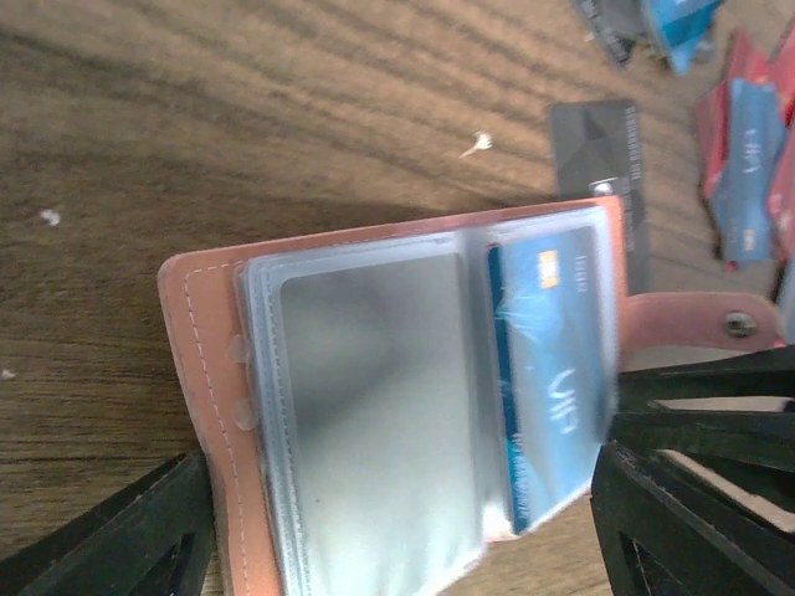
What's the horizontal offset of the black card at column 594, row 133 from the tool tip in this view (metres)?
0.068 right

Horizontal and vertical move so the jaws point at the thin leather-like cover at column 194, row 279 (metres)?
0.038 left, then 0.038 up

After a 0.2m push forward along its pointing axis, is the end effector still shy of the black card at column 594, row 133? (yes/no)
no

How far does the TCP still need to travel forward to reach the level of the thin leather-like cover at column 194, row 279 (metres)? Digits only.
0.010

